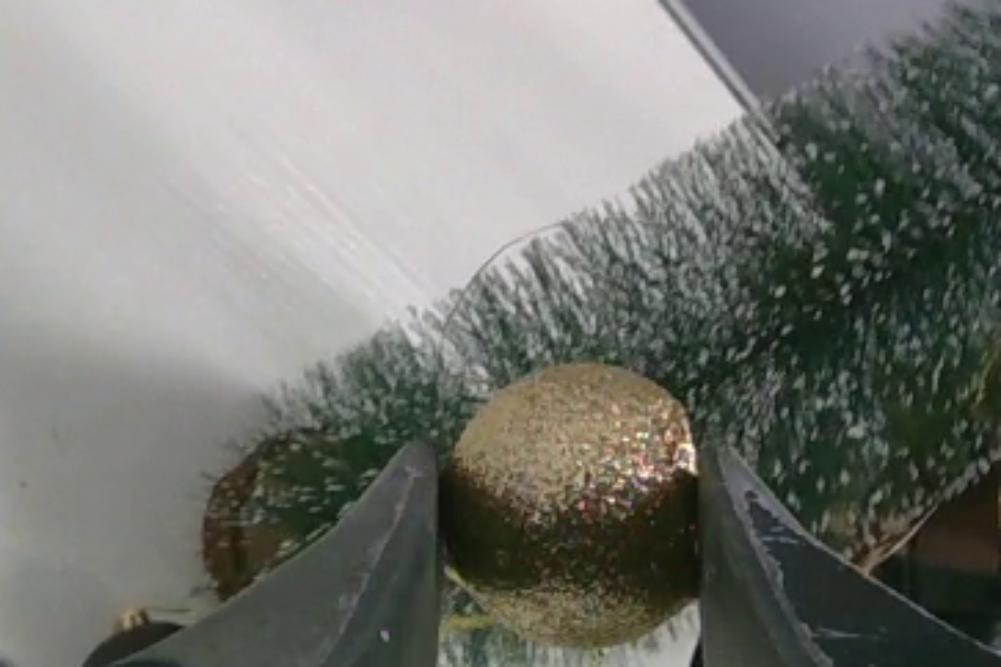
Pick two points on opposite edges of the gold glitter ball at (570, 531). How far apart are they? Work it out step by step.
Real size ≈ 3.6 cm
Edge pixels: (570, 365), (570, 646)
Size in the image = 646 - 365 = 281 px
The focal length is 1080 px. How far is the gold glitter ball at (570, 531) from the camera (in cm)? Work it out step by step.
Depth = focal length * real size / size in the image = 1080 * 3.6 / 281 = 13.8 cm
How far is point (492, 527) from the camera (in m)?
0.134
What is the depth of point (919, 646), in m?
0.081
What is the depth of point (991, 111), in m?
0.219
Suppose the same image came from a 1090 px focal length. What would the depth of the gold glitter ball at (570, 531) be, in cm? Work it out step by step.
Depth = focal length * real size / size in the image = 1090 * 3.6 / 281 = 14.0 cm
